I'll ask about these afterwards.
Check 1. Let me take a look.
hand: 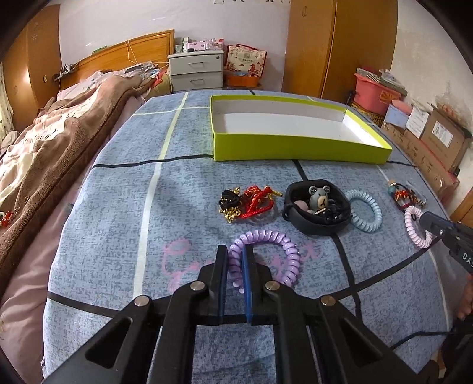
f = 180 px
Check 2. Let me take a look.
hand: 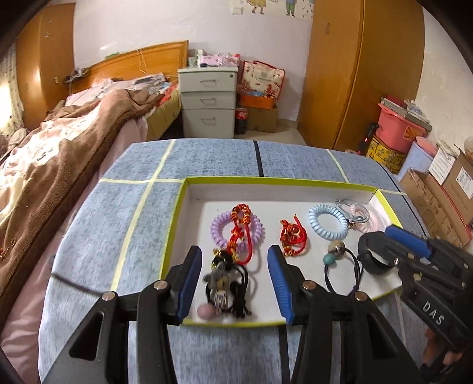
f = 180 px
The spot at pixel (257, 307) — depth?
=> 13.5 centimeters.
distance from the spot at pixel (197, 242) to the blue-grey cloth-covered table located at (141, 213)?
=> 8.1 centimeters.
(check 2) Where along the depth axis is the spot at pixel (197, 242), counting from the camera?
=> 17.8 centimeters.
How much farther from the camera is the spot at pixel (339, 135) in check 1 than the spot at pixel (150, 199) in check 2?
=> 4.1 centimeters.
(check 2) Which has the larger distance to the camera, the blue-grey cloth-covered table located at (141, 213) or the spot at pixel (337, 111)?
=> The spot at pixel (337, 111).
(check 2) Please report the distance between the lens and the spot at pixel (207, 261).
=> 16.4 centimeters.
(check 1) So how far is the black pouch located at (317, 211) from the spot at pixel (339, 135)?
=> 20.0 centimeters.
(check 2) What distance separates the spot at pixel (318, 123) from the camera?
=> 110.6 centimeters.
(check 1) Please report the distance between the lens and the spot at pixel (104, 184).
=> 16.0 centimeters.
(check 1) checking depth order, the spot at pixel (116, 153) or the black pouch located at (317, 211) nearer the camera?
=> The black pouch located at (317, 211).
